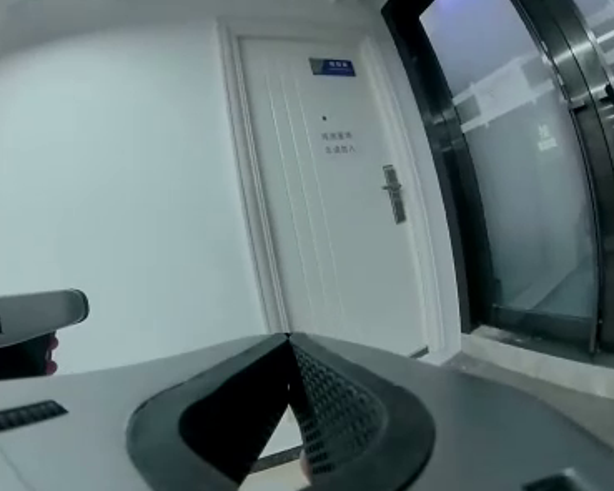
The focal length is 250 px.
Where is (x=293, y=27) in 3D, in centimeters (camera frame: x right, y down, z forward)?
(-6.1, -127.0, 115.4)

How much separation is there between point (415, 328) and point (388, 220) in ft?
2.193

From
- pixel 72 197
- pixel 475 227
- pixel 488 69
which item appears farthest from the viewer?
pixel 475 227

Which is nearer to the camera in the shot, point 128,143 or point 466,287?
point 128,143

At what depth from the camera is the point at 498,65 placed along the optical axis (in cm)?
95.6

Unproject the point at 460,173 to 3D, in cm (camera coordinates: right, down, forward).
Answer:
(97.5, -42.7, 142.9)

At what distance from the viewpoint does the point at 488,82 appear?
105.1cm

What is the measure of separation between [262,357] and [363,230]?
1.287 meters

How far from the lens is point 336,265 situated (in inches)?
50.29

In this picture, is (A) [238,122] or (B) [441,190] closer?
(A) [238,122]

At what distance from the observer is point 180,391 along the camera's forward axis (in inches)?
2.66

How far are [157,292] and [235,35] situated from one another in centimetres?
135.0

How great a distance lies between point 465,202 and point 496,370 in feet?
3.470

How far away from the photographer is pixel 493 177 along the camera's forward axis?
1241mm

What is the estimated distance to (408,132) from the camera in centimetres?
138.7

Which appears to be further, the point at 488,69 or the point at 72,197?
the point at 488,69

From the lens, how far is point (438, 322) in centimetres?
143.9

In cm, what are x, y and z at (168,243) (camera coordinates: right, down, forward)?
(-57.4, 0.4, 96.8)

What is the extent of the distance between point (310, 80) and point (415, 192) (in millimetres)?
874

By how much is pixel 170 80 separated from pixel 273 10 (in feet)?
2.586

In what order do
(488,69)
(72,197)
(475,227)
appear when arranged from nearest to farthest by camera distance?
(72,197) < (488,69) < (475,227)

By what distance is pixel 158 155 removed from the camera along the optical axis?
94.2 centimetres

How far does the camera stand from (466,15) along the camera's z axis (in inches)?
37.97
